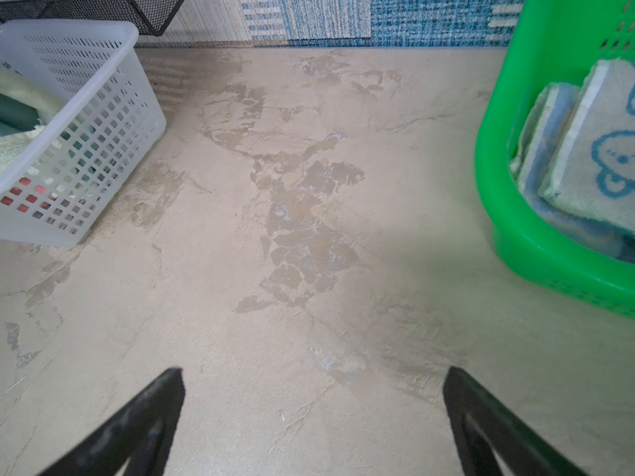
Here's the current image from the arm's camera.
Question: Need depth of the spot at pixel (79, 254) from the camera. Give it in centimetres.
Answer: 31.2 centimetres.

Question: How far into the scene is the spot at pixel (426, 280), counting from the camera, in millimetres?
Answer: 215 millimetres.

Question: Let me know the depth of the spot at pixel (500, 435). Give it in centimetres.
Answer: 7.0 centimetres.

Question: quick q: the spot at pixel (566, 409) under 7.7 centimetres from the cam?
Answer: No.

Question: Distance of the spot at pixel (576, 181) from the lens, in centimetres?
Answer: 17.4 centimetres.

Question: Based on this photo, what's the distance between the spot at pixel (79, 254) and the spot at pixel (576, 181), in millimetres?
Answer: 470 millimetres.

